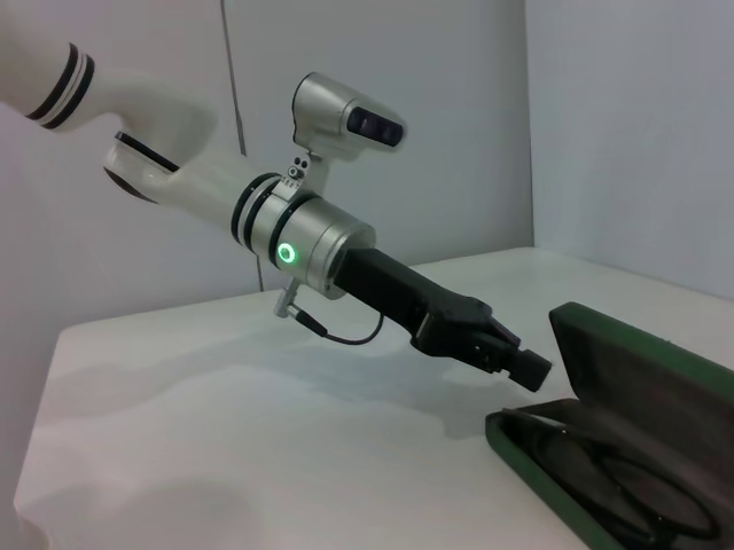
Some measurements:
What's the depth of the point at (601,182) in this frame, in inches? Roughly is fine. 33 inches
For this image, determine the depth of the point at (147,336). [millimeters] 747 millimeters
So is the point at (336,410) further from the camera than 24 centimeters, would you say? yes
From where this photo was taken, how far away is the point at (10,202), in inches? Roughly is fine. 30 inches
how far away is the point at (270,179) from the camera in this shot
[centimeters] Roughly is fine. 48 centimeters
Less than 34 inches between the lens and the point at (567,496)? yes
